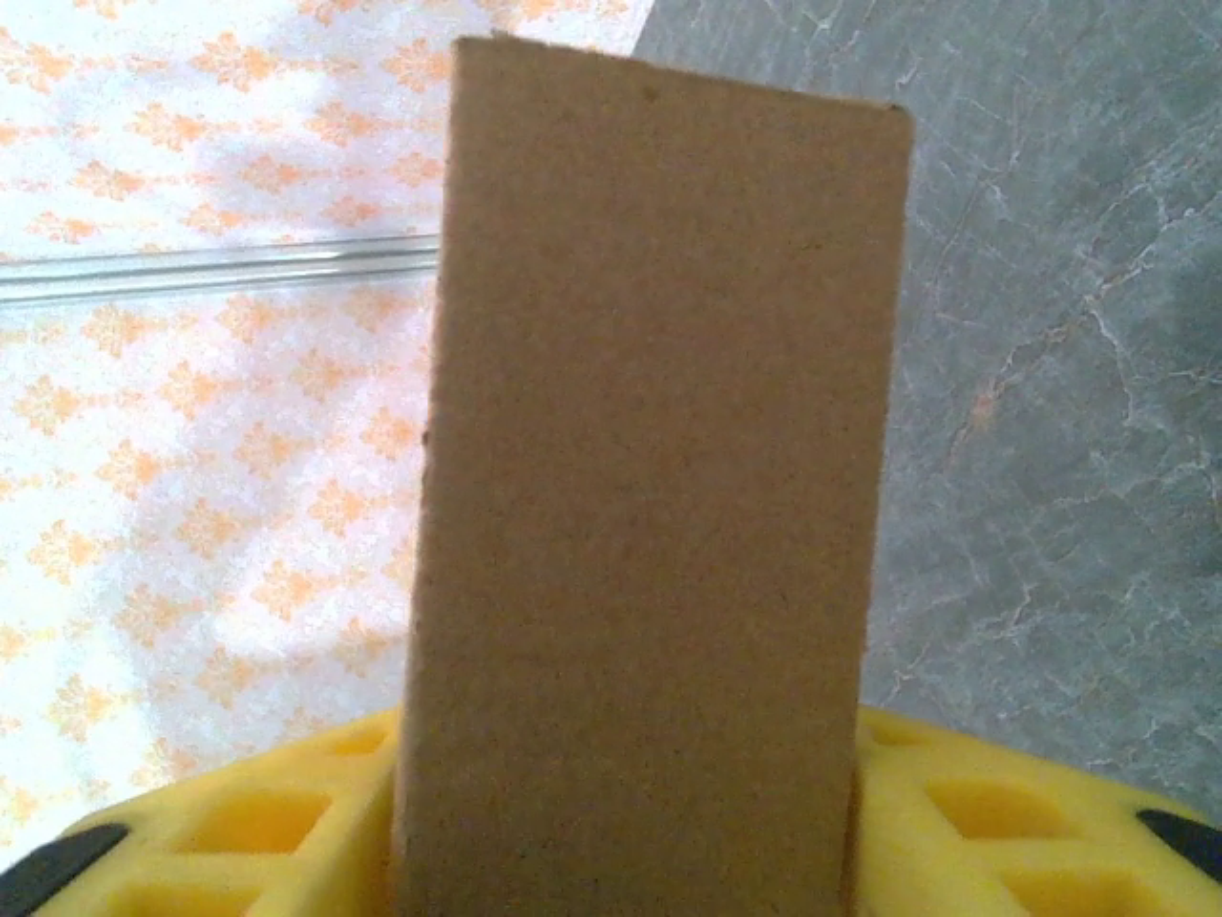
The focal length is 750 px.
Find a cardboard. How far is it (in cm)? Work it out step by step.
Location: (673, 243)
Endpoints: (426, 474), (876, 509)
Apparent span = sqrt((876 - 426)^2 + (509 - 474)^2) = 451 px
Physical span ≈ 4.1 cm
Distance = focal length * physical span / apparent span = 750 * 4.1 / 451 = 6.8 cm
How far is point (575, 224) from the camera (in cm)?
6.4
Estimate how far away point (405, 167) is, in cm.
67.5
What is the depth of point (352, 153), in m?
0.639
